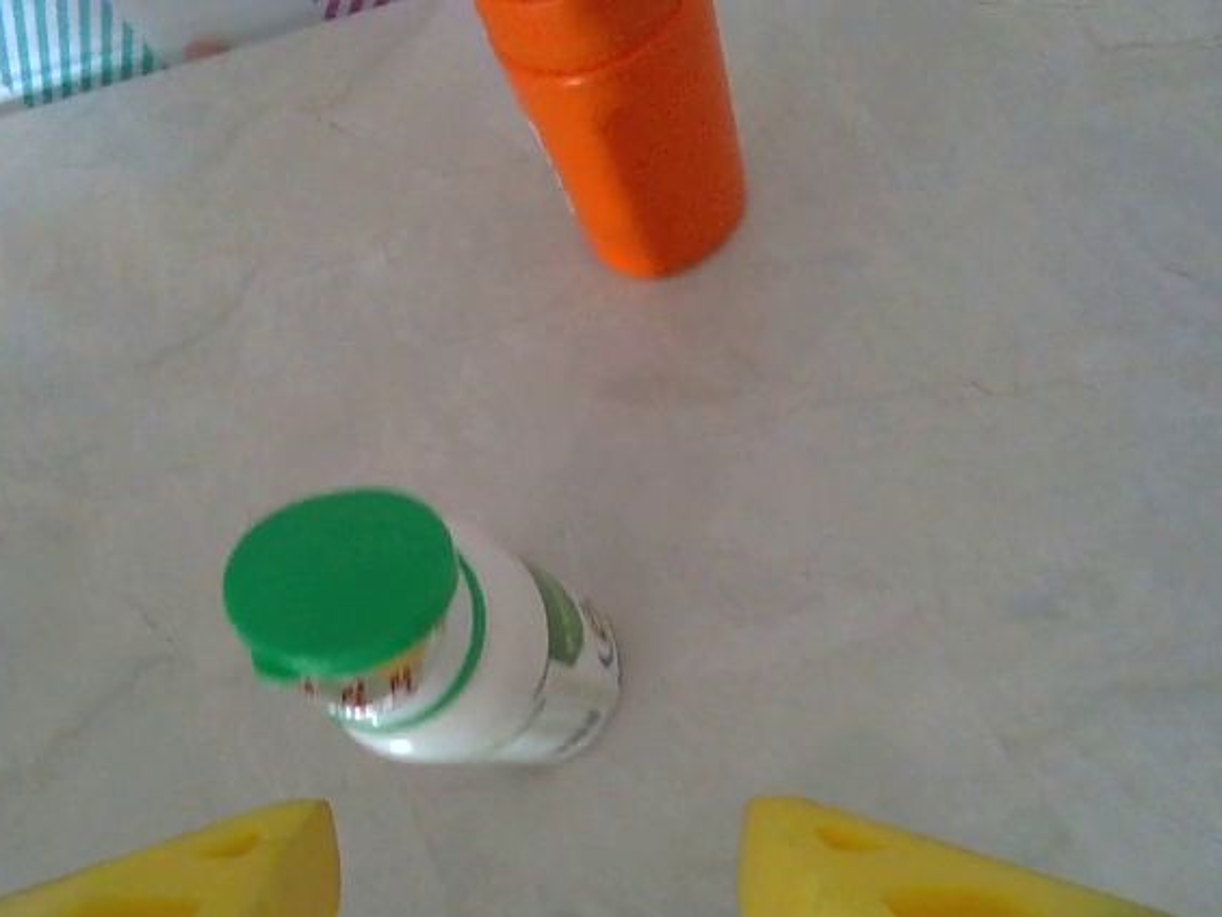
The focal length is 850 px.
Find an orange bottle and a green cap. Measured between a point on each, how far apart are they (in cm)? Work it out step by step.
Orange bottle: pixel (618, 81), depth ≈ 19.1 cm
Green cap: pixel (343, 575), depth ≈ 14.4 cm
Offset in the image plane ≈ 12.0 cm
Depth offset = 19.1 - 14.4 = 4.7 cm
Total distance = √(offset in the image plane² + depth offset²) = √(12.0² + 4.7²) = 12.9 cm
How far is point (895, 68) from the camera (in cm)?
26.1
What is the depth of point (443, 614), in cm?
14.2
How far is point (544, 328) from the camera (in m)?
0.28
